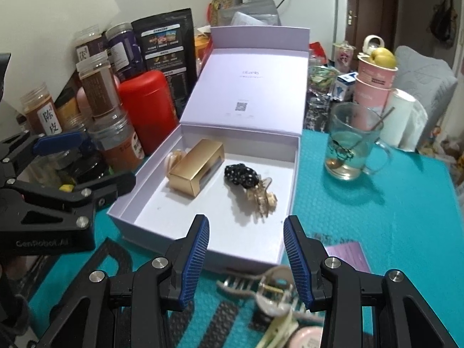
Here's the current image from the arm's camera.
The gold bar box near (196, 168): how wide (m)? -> 0.053 meters
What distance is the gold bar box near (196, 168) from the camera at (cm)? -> 32.1 centimeters
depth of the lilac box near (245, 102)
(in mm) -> 386 millimeters
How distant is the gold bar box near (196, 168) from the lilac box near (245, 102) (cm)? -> 15.2 centimeters
